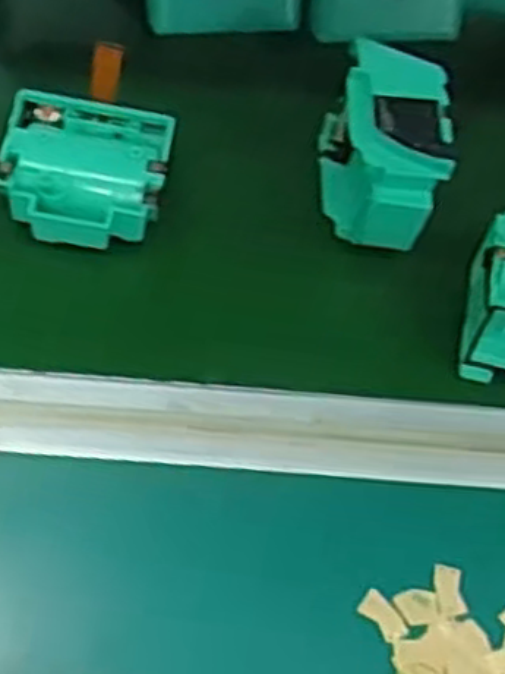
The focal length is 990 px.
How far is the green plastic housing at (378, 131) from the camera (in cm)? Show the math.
Opposite edges: (386, 45), (386, 250)
Physical span ≈ 9.4 cm
Span in pixels = 250 - 45 = 205 px
Depth = focal length × physical span / span in pixels = 990 × 9.4 / 205 = 45.4 cm
